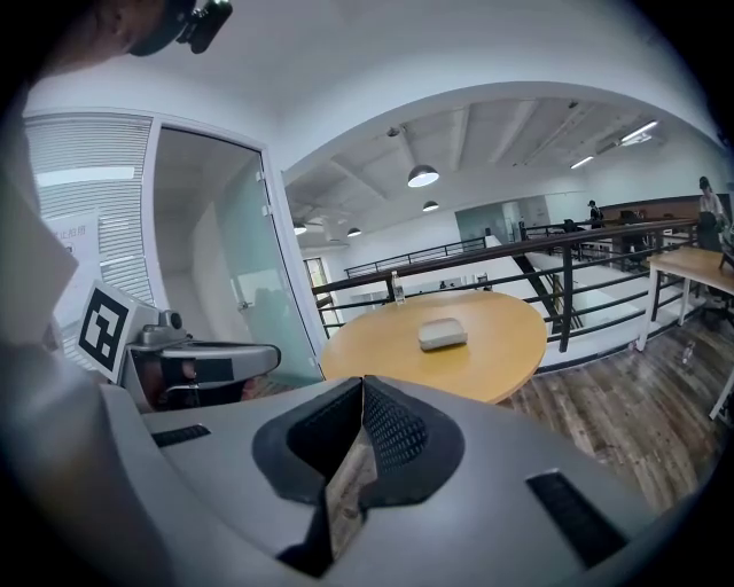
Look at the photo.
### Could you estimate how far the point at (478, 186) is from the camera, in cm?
Around 488.0 centimetres.

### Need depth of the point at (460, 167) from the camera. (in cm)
It's roughly 485.7 centimetres from the lens.

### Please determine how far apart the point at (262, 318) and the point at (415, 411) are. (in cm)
~186.1 centimetres

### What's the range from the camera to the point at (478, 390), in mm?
It's roughly 340 millimetres from the lens.

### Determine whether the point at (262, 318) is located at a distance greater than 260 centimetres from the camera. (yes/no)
No.

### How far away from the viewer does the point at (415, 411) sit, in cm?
It's 6.1 centimetres away.

